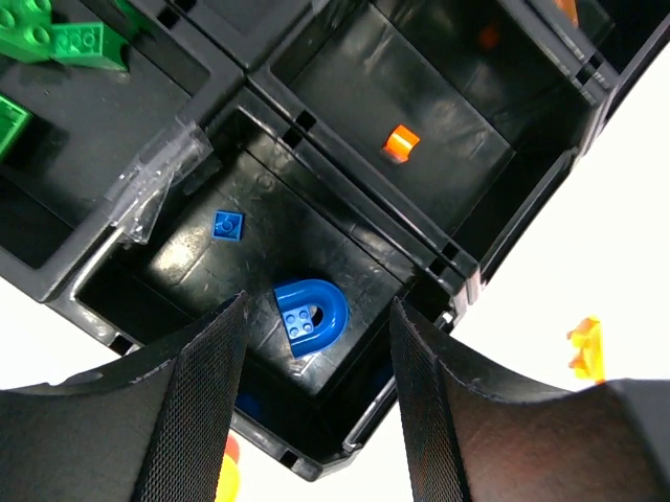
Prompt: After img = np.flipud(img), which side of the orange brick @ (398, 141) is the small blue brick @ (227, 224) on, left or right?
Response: left

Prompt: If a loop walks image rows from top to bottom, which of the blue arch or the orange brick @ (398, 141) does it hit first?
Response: the orange brick

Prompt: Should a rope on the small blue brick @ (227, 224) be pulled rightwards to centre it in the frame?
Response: yes

